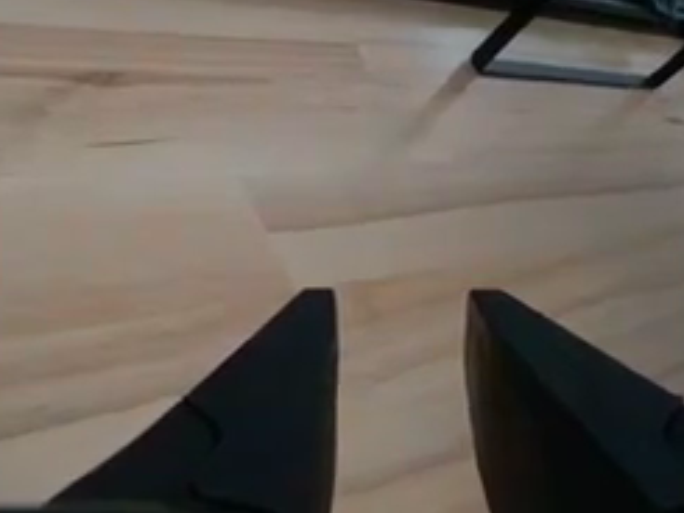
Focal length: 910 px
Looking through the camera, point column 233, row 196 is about 0.308 metres away.
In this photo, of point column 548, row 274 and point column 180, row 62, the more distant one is point column 548, row 274.
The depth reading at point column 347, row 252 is 0.327 metres.
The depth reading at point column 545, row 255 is 0.405 metres.
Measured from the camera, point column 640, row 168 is 0.519 metres away.
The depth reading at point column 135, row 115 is 0.302 metres.
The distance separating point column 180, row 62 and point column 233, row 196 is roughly 0.061 metres.
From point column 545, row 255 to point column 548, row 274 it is 0.011 metres.
